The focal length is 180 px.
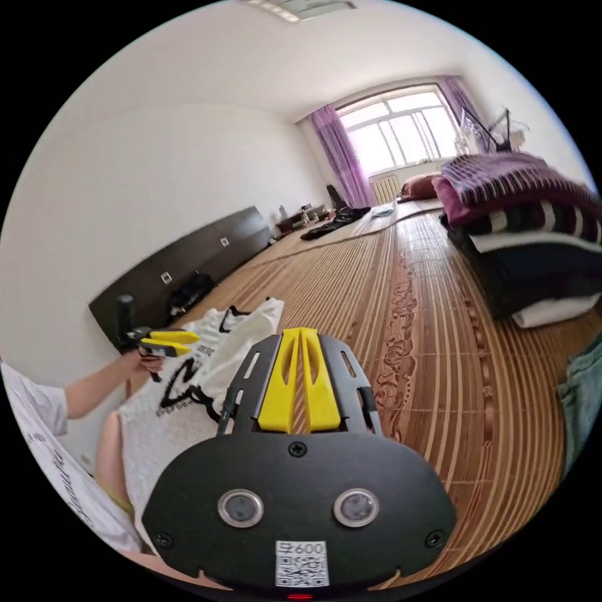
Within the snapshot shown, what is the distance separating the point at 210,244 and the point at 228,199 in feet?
2.57

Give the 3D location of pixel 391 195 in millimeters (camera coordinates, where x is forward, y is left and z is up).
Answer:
(3579, -2276, 2847)

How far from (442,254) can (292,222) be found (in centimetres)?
273.1

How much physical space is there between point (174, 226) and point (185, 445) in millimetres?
2181

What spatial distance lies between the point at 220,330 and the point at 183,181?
7.375 ft

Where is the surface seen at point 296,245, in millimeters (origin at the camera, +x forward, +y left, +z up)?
(1342, 38, 501)

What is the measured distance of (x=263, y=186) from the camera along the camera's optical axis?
8.348 ft

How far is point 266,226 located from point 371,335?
2.73m

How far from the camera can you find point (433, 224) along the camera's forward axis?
0.48 meters

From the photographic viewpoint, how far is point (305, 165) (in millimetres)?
3357

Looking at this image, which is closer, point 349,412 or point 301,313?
point 349,412

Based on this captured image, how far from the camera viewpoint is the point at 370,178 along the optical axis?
3.55 meters

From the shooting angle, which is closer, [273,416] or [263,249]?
[273,416]

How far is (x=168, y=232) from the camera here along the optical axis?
153.0cm

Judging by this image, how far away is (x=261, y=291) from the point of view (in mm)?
803

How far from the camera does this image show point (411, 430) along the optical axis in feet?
0.46

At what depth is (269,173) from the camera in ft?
8.57

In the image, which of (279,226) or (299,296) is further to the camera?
(279,226)

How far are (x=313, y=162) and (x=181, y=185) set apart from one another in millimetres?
3557

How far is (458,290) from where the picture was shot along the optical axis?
0.792 feet

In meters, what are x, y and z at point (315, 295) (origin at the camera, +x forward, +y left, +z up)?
(0.542, -0.044, 0.043)

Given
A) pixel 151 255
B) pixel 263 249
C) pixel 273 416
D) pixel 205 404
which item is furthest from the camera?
pixel 263 249

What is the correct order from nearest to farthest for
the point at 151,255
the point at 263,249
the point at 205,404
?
the point at 205,404 → the point at 151,255 → the point at 263,249
